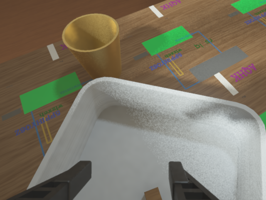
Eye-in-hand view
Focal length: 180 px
Query: what correction lines the end effector up with the cup? horizontal and vertical
I need it in cm. Don't use digits.
Result: nine centimetres to the left and fifteen centimetres up
Query: What is the depth gap between the gripper fingertips and the block, along the approach direction only, in cm? Don't use digits.
Result: nine centimetres
Query: How far should the fingers shift up or down, in the wrist frame, to be in line with the block, in cm? Don't use digits.
Result: six centimetres down
Query: Along the approach vector, what's the offset from the TCP to the cup, in cm? Don't use digits.
Result: eighteen centimetres
Query: In order to align with the block, should the arm translate left or right?
Result: right
